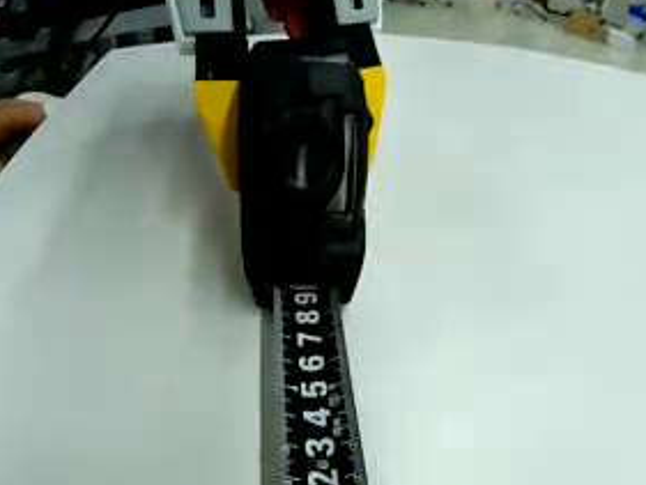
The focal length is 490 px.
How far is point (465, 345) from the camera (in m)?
0.183
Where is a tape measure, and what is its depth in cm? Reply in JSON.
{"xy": [313, 417], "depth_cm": 13.5}
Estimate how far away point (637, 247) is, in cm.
23.4
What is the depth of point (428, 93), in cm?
37.7
